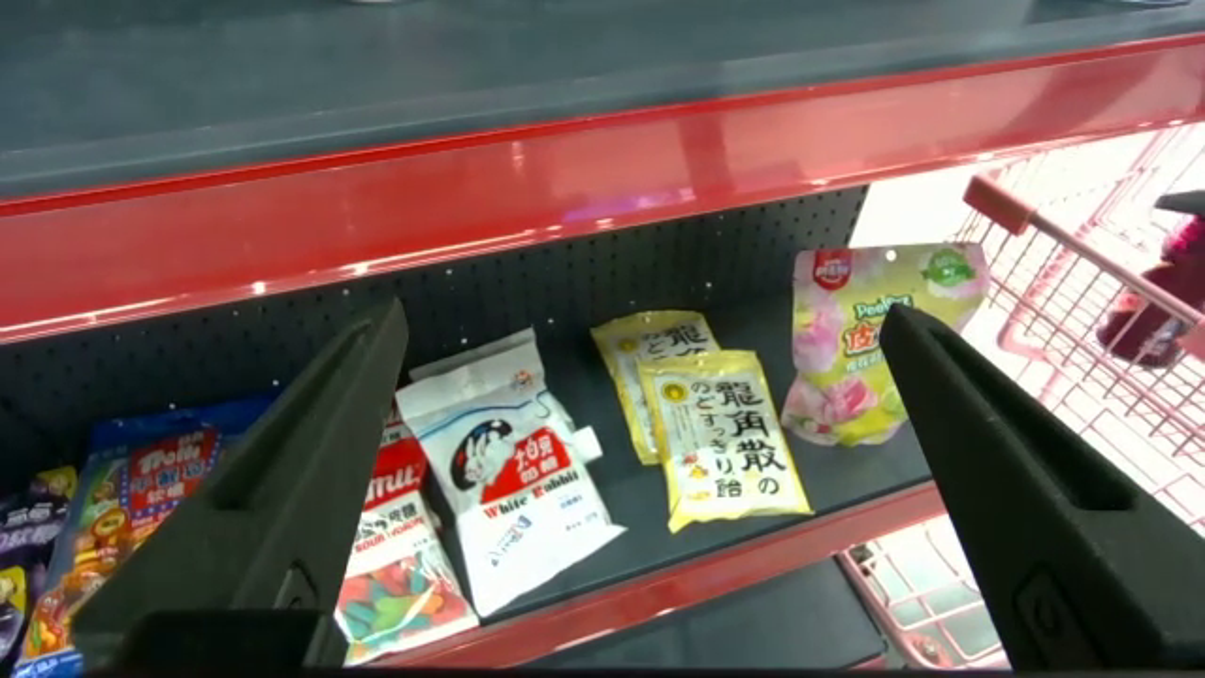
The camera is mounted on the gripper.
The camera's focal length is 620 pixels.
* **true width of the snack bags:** 120 mm
